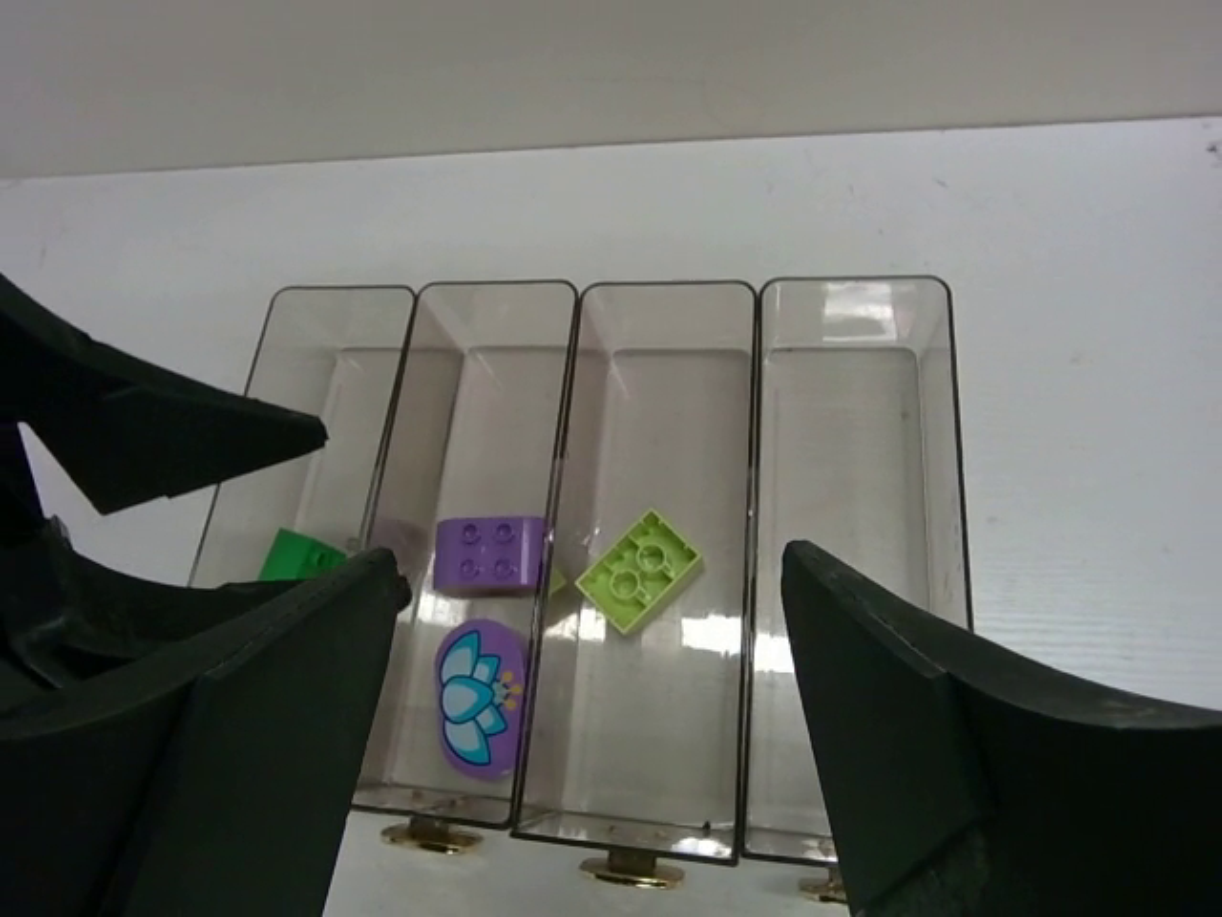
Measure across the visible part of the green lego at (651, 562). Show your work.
Real size ≈ 4.8 cm
Opposite edges: (602, 611), (680, 535)
Size in pixels = √((680 - 602)² + (611 - 535)²) = 109 px
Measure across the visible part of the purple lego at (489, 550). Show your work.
Real size ≈ 3.3 cm
Opposite edges: (489, 518), (489, 591)
Size in pixels = 591 - 518 = 73 px
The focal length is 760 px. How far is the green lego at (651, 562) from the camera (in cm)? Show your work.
Distance from the camera = focal length · real size / size in pixels = 760 · 4.8 / 109 = 33.5 cm
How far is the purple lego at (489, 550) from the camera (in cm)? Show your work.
Distance from the camera = focal length · real size / size in pixels = 760 · 3.3 / 73 = 34.4 cm
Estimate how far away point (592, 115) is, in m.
0.412
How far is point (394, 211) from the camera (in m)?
0.448
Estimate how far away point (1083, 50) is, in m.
0.346
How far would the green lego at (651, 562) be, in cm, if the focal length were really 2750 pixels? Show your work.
Distance from the camera = focal length · real size / size in pixels = 2750 · 4.8 / 109 = 121.1 cm
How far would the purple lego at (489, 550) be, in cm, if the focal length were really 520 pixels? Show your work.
Distance from the camera = focal length · real size / size in pixels = 520 · 3.3 / 73 = 23.5 cm
